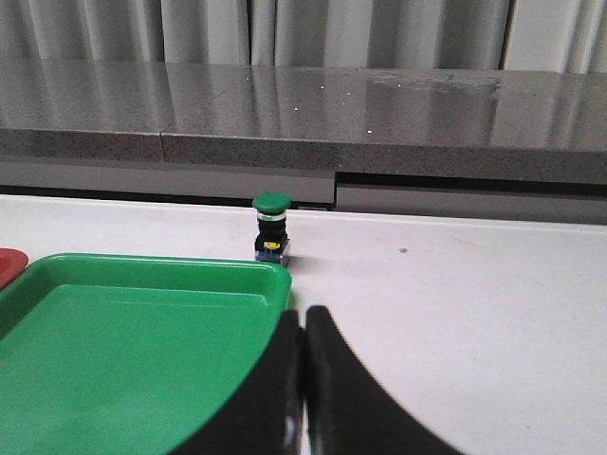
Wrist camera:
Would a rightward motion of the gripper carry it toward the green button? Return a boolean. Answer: false
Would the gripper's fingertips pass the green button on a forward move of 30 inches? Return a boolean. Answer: true
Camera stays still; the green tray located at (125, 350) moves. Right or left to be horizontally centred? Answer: right
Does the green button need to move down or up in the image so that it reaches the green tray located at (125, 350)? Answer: down
